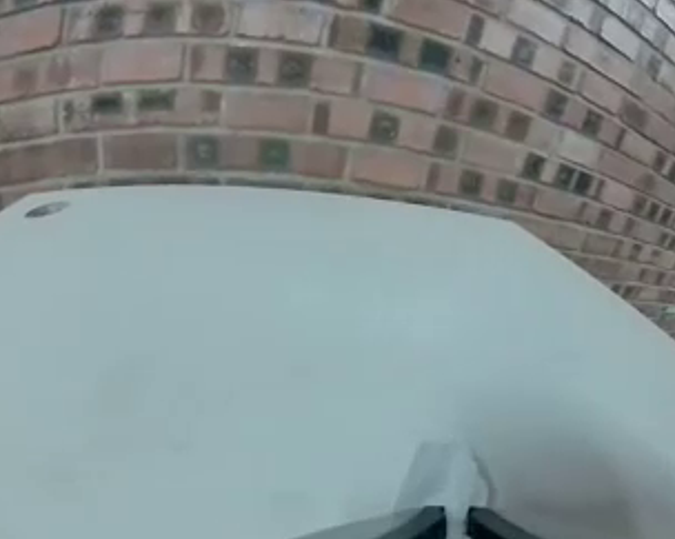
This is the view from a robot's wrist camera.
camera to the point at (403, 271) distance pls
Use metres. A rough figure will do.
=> 0.31 metres
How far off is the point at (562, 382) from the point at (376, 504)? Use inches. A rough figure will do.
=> 6 inches
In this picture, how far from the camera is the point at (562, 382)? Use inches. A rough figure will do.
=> 7 inches
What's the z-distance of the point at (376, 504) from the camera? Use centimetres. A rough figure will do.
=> 11 centimetres
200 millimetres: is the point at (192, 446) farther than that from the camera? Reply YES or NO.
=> NO
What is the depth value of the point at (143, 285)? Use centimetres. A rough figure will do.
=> 26 centimetres
